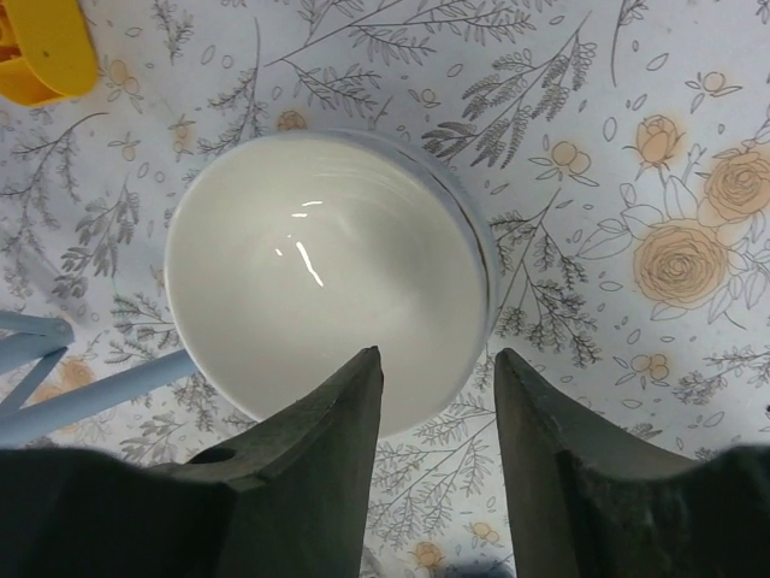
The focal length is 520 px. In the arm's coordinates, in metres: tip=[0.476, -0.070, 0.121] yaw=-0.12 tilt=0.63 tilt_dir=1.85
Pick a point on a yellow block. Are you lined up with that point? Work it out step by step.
Yellow block: at (27, 46)
Spot straight below the gripper: (468, 313)
Gap right in the image ≈ -0.221 m
Gap up in the image ≈ 0.102 m
Image right, in the arm's axes = (cos(yaw), sin(yaw)) = (cos(-0.12), sin(-0.12)) = (0.993, -0.120)
Image up, in the arm's axes = (-sin(yaw), cos(yaw)) = (0.120, 0.993)
Move = gap right × image right + gap up × image up = -0.221 × (0.993, -0.120) + 0.102 × (0.120, 0.993) = (-0.207, 0.128) m
Target = tip + move = (0.476, -0.070) + (-0.207, 0.128) = (0.269, 0.058) m
Distance to move = √((-0.207)² + 0.128²) = 0.243 m
Lined up (within 0.02 m)? 0.243 ≥ 0.02, so no
